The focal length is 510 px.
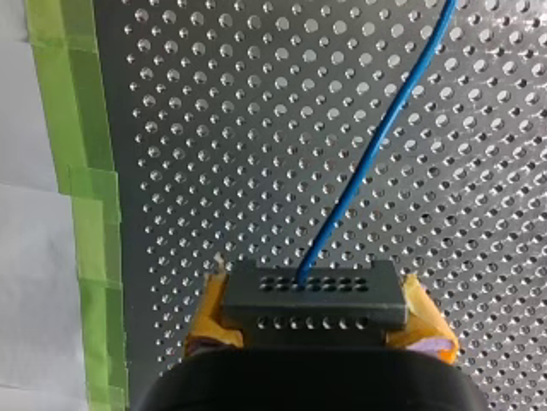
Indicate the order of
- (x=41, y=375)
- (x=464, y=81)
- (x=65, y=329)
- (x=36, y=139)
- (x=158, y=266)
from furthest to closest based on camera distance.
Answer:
(x=41, y=375), (x=65, y=329), (x=158, y=266), (x=36, y=139), (x=464, y=81)

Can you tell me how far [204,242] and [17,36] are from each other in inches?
8.15

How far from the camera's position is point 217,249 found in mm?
446

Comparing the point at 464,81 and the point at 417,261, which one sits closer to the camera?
the point at 464,81

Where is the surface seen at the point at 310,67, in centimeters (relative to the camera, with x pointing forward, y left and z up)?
(37.3, -2.7, 9.9)

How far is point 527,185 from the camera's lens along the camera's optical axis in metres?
0.387

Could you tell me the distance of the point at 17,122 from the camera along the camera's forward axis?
424mm

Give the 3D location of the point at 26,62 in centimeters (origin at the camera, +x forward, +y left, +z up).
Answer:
(40.2, 18.4, 10.6)

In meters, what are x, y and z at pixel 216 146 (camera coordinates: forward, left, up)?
(0.410, 0.045, 0.046)

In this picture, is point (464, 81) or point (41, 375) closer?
point (464, 81)

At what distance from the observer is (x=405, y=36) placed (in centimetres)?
35.6

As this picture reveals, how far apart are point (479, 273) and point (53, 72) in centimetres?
37.2

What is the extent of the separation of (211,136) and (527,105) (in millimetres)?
235

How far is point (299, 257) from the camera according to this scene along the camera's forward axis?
439 millimetres

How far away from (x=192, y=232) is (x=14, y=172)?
0.153m

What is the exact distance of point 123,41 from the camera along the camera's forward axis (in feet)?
1.261

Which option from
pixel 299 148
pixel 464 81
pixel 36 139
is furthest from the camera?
pixel 36 139

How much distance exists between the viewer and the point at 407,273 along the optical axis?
0.436 meters

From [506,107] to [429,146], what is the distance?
0.196 feet

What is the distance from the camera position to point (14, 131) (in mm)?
427

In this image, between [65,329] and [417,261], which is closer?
[417,261]

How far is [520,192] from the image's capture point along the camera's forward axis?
1.279 ft

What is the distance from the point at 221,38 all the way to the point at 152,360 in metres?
0.312
